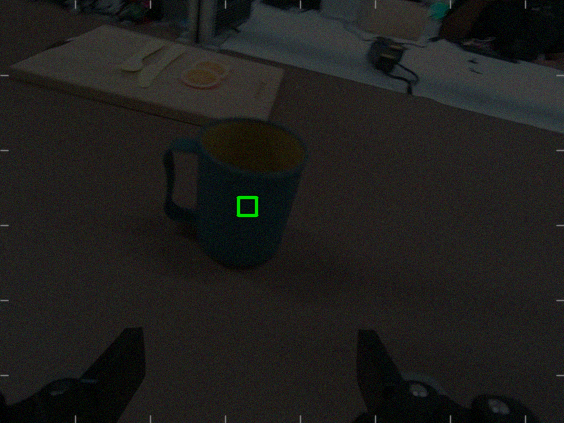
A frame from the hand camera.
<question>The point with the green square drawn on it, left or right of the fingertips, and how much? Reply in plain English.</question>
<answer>Probably 0.008 m left.</answer>
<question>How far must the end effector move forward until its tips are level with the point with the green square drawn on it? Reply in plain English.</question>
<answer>0.098 m more.</answer>
